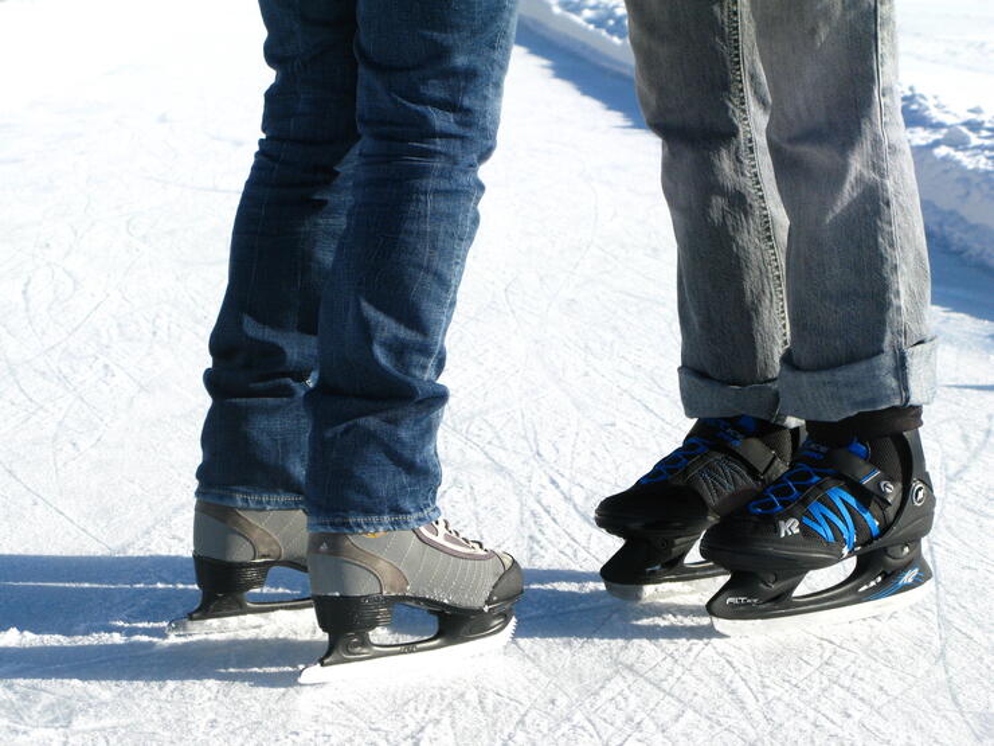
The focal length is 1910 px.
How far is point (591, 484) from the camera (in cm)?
294.7
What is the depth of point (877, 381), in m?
2.377
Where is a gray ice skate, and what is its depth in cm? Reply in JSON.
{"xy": [415, 582], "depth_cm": 229.9}
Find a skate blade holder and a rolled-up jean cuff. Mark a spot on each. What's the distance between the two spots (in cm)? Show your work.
Skate blade holder: pixel (824, 616), depth ≈ 244.7 cm
Rolled-up jean cuff: pixel (860, 385), depth ≈ 238.1 cm
Gap in the image plane ≈ 29.8 cm
Depth gap = 244.7 - 238.1 = 6.6 cm
Distance = sqrt(gap in the image plane^2 + depth gap^2) = sqrt(29.8^2 + 6.6^2) = 30.5 cm
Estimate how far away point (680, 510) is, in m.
2.508
